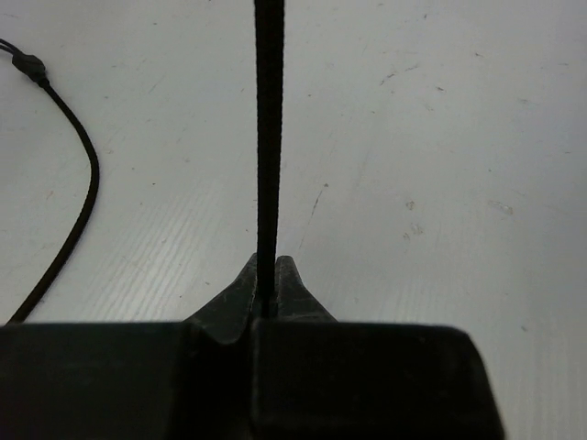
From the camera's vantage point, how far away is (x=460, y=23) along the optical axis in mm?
282

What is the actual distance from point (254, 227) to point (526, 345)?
0.14m

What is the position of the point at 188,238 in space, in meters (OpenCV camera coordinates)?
(-0.052, 0.008, 0.190)

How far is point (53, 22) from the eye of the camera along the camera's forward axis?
0.907ft

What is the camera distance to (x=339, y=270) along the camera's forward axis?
182 millimetres

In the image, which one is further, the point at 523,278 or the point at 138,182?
the point at 138,182

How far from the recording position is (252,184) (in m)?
0.21

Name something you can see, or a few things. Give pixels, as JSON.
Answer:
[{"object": "cord", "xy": [267, 137]}]

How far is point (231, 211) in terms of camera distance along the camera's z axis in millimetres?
198

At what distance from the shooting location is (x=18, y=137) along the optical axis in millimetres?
221

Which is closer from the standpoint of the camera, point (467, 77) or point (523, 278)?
point (523, 278)

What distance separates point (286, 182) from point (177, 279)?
8.0 cm

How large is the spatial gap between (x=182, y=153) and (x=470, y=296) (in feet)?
0.58

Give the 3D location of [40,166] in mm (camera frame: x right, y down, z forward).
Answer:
(-146, -34, 211)

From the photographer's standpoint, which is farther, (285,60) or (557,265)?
(285,60)

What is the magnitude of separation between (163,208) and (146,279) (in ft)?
0.13

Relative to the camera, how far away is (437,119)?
23.3cm

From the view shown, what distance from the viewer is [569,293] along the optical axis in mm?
178
